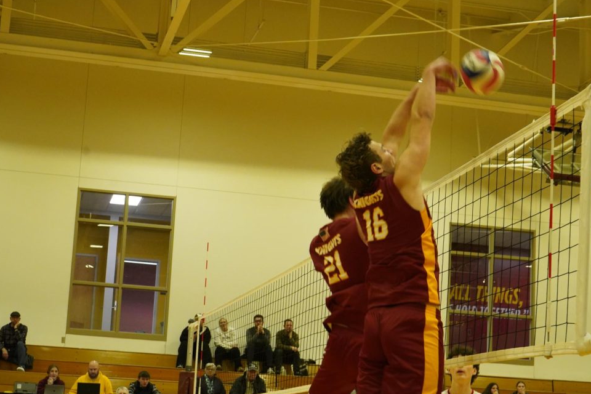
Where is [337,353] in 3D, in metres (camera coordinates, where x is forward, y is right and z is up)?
(5.38, 0.27, -1.01)

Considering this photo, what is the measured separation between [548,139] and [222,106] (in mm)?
7863

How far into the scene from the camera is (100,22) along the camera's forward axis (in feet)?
66.9

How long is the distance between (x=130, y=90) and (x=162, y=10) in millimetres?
3050

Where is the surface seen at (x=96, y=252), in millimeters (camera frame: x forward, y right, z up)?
(19898, -4713, -1308)

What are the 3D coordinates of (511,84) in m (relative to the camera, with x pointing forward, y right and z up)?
(20.86, 5.43, 2.83)

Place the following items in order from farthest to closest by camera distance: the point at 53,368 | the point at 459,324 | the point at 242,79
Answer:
the point at 242,79 → the point at 53,368 → the point at 459,324

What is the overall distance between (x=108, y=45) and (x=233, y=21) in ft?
12.2

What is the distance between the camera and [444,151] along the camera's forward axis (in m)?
21.5

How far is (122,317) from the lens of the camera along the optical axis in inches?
775

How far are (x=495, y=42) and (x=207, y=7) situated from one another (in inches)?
301

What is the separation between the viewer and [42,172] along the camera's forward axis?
64.5 ft

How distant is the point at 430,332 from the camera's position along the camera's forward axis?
4295 millimetres

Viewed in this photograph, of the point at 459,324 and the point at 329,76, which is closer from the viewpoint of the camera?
the point at 459,324

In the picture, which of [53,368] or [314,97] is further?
[314,97]

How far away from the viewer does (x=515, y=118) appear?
855 inches

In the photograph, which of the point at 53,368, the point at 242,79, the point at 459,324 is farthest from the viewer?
the point at 242,79

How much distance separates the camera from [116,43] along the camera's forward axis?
19.6 meters

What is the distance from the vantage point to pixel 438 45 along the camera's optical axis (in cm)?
2172

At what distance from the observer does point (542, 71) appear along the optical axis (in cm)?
2220

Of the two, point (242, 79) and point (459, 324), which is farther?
point (242, 79)

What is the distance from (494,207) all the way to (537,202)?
1.70 m

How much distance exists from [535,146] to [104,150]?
10188 millimetres
